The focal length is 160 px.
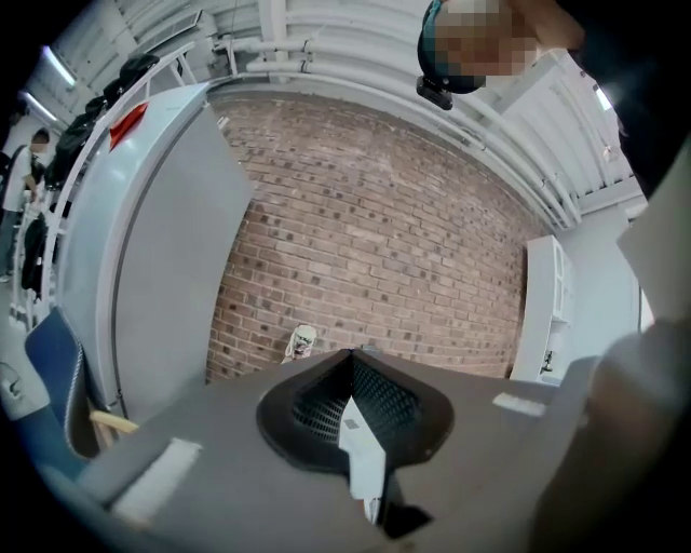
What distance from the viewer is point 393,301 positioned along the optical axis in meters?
0.801

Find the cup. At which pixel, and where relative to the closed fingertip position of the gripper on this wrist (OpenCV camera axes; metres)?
[302,341], offset (-0.184, 0.219, 0.501)

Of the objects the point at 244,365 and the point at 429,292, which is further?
the point at 429,292

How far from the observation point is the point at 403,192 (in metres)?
0.865

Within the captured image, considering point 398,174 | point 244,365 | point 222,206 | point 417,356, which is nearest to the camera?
point 222,206

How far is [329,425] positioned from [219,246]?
0.721 m

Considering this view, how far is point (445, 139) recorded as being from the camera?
0.992 meters

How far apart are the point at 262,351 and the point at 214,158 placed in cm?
80.0

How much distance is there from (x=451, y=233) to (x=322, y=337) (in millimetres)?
952

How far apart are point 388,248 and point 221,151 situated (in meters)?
0.803

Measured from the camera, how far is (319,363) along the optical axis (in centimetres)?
8.9

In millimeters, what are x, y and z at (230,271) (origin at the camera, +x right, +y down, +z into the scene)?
(-565, -9, 695)

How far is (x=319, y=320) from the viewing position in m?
0.740

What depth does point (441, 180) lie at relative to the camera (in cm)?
92.4

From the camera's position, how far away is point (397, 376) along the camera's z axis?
0.070 meters

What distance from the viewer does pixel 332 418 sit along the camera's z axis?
3.13 inches

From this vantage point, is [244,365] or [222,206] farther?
[244,365]

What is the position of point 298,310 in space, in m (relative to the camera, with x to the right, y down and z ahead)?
(-0.225, 0.172, 0.730)
